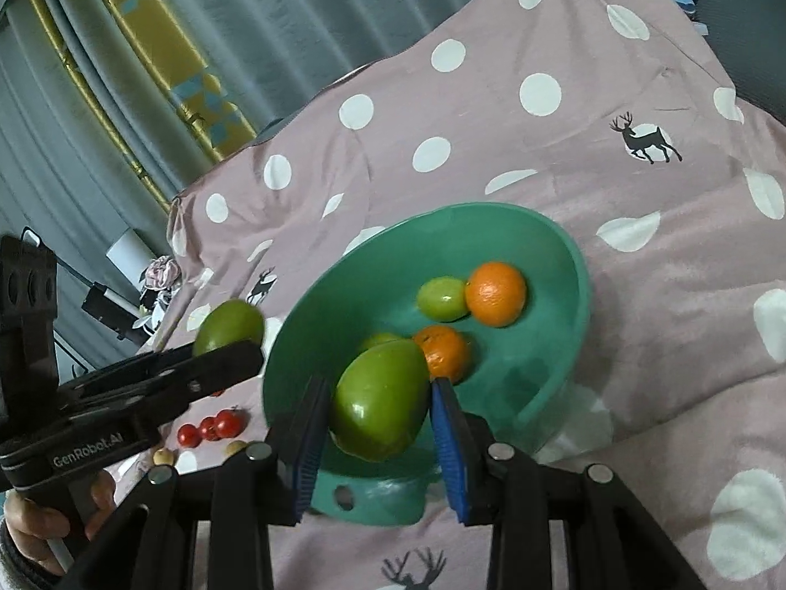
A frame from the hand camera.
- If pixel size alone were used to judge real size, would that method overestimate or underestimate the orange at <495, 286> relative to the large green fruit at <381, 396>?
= underestimate
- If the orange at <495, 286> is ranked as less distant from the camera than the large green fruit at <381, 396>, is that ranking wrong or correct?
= wrong
